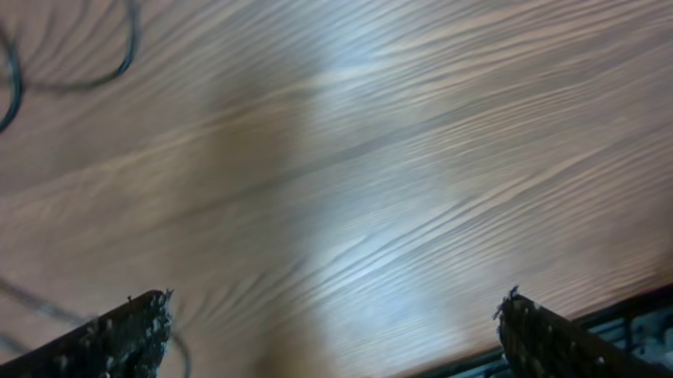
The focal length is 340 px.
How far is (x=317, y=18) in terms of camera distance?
0.937ft

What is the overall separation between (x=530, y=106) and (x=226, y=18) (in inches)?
11.27

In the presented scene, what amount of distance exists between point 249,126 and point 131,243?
0.549ft

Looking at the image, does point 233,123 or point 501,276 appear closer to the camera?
point 233,123

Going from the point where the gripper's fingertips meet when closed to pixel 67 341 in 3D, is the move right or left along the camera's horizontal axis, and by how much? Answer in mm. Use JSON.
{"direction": "left", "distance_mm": 50}

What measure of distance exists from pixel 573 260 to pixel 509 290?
0.079 meters

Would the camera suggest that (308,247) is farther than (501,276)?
No

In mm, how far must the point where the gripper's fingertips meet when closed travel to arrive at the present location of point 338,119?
239

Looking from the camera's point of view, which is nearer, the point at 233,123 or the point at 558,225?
the point at 233,123

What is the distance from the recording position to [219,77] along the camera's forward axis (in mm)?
294

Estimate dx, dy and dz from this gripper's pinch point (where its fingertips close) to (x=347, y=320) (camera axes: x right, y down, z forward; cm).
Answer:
(1.2, 11.4, 29.0)

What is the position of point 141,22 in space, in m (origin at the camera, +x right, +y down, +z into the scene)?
(-0.160, -0.137, 0.276)

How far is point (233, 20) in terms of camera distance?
11.05 inches

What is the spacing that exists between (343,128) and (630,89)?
0.281 meters

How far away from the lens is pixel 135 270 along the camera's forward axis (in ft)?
1.130

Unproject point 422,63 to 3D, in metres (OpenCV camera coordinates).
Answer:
(0.076, -0.113, 0.304)

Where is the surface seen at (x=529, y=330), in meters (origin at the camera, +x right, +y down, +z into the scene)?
(0.046, 0.033, 0.081)

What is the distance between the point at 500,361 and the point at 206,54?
1.536 feet

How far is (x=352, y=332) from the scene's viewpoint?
1.284ft

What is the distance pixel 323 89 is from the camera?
304mm

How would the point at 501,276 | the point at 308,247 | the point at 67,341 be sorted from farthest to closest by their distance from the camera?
the point at 501,276 → the point at 308,247 → the point at 67,341

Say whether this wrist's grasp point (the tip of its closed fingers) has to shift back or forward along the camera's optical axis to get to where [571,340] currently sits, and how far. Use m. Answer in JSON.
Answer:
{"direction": "back", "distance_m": 0.027}

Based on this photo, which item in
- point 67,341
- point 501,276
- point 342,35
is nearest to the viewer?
point 67,341

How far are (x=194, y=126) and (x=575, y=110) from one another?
0.362m

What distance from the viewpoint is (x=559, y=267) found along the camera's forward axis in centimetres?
38.7

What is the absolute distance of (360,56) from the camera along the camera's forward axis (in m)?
0.298

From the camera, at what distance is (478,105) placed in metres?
0.320
